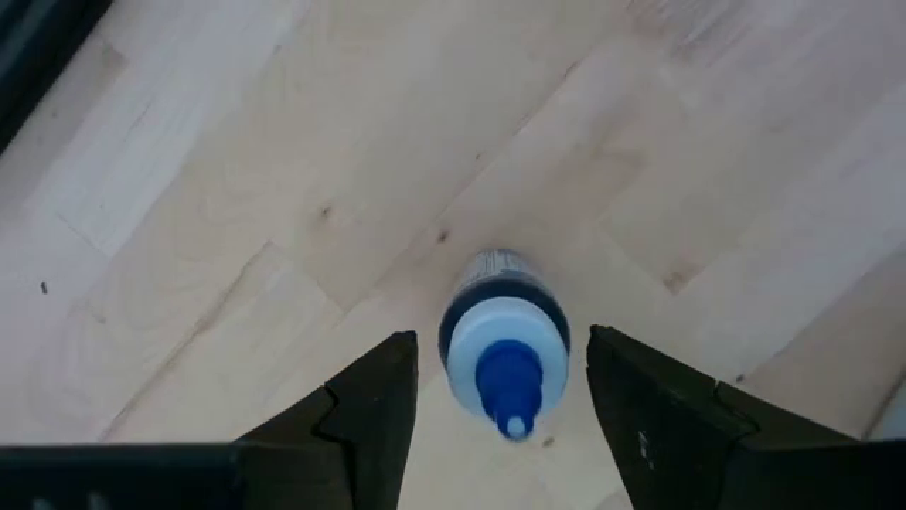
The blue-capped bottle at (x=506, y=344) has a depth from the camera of 101 mm.
